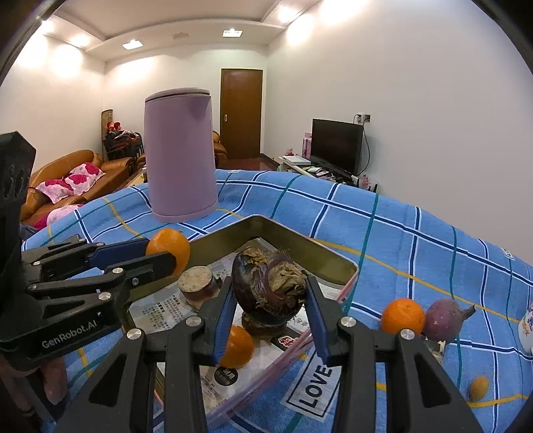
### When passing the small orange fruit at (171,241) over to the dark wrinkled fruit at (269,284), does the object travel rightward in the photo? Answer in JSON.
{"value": "yes"}

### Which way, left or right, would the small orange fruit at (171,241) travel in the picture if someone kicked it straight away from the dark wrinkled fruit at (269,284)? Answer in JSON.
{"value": "left"}

